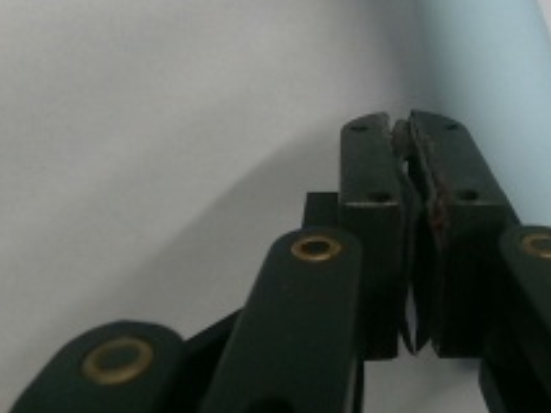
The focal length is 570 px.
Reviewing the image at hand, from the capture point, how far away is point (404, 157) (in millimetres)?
100

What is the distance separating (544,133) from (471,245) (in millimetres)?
36

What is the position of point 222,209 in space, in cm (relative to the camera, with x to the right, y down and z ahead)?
(-1.0, 0.0, 11.2)

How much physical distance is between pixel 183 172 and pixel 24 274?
32 mm

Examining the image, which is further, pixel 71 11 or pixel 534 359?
pixel 71 11

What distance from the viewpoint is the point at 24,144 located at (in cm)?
11.1

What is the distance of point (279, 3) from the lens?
0.12 m

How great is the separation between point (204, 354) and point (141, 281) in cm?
4.3

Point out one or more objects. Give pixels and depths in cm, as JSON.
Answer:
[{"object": "pale blue handle", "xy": [495, 53], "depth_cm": 10.0}]

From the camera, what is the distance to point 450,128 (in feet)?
0.33

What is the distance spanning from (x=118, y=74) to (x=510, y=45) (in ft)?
0.25

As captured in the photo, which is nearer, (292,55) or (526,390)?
(526,390)

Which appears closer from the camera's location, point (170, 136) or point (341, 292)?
point (341, 292)

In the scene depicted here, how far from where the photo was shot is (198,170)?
113 mm

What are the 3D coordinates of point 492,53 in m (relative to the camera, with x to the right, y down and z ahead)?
(0.040, -0.029, 0.100)

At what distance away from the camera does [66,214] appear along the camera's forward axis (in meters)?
0.11

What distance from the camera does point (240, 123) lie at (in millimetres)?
115

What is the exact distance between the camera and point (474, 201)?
0.254 ft
